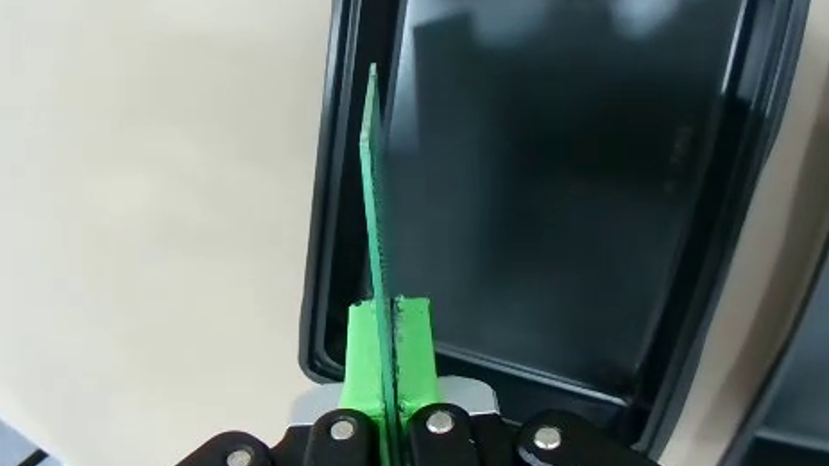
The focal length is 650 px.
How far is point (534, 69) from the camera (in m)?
0.21
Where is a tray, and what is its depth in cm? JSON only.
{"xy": [582, 42], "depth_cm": 20.3}
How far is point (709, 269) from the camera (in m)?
0.19
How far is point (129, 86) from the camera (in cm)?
26.7
